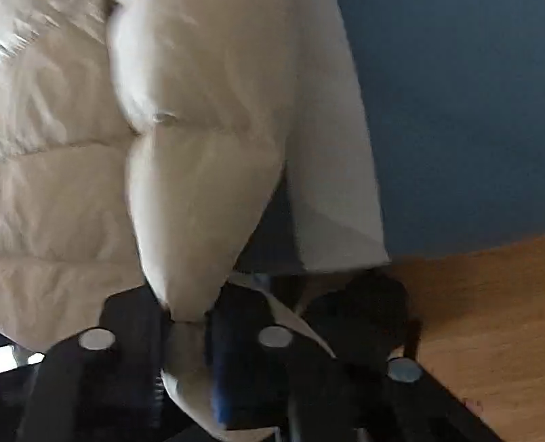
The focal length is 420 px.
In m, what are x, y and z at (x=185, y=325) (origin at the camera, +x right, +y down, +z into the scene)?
(-0.019, 0.024, 0.093)

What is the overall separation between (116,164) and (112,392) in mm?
91

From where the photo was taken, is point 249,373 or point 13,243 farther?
point 13,243

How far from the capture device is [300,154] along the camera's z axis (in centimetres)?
13.0

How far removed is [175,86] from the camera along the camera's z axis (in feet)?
0.305

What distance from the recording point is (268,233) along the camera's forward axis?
0.448 feet

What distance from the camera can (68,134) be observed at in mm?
132

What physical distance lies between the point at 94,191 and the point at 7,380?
87 mm

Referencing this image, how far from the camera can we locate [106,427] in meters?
0.064

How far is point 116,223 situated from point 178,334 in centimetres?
6.2

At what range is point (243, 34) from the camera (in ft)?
0.308

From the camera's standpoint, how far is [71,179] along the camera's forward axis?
13.8 centimetres

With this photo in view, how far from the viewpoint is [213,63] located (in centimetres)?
9.3

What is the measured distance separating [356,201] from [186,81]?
0.068m

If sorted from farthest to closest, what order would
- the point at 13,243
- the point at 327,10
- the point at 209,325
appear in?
1. the point at 13,243
2. the point at 327,10
3. the point at 209,325

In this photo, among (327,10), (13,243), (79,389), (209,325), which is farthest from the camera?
(13,243)

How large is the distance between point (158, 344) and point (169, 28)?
73 millimetres

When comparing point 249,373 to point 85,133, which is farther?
point 85,133

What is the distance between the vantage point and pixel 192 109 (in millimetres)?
94

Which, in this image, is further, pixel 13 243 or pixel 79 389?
pixel 13 243

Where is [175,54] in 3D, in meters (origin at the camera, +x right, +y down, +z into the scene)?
(-0.022, -0.039, 0.092)

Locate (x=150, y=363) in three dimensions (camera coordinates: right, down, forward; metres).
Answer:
(-0.021, 0.027, 0.072)

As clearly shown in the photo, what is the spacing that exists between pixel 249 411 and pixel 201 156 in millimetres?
56
